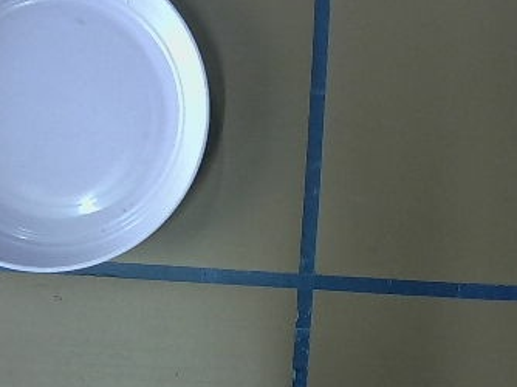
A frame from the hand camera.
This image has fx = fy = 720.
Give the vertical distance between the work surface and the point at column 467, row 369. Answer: 0.0 in
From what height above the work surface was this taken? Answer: 18.0 in
